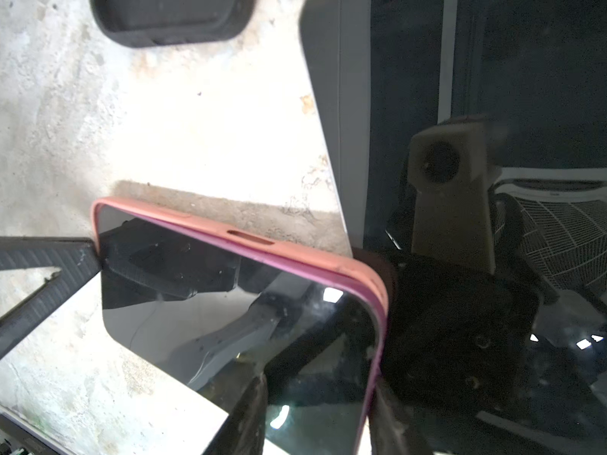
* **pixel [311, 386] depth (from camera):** 3 in
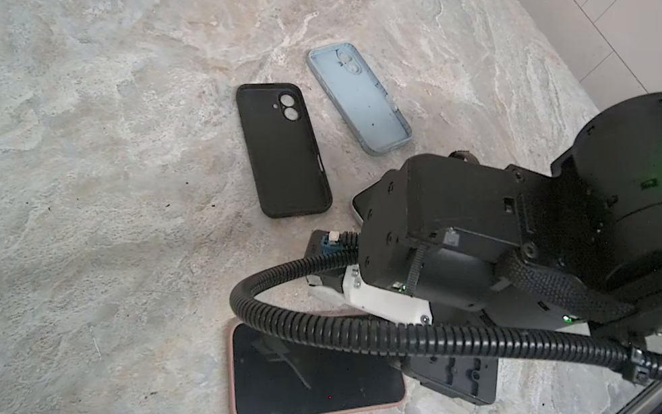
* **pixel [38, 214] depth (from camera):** 14 in
